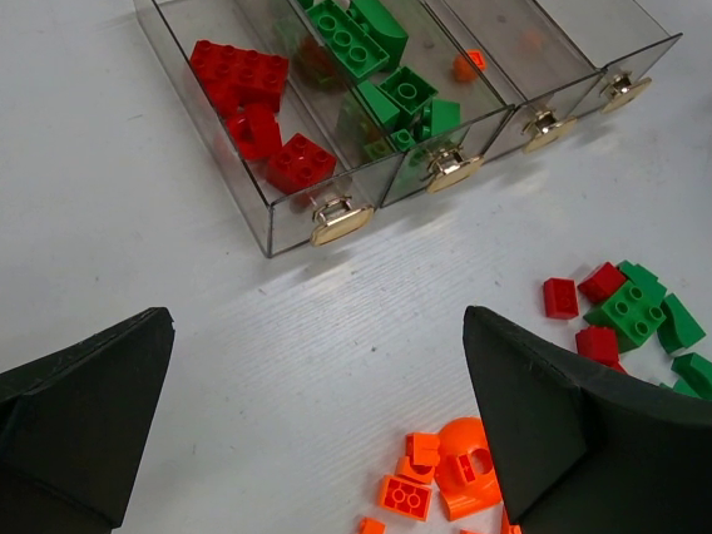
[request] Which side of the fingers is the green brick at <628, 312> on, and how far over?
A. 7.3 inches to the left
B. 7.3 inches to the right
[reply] B. 7.3 inches to the right
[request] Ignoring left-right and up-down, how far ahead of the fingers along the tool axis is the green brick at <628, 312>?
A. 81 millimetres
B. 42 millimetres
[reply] A. 81 millimetres
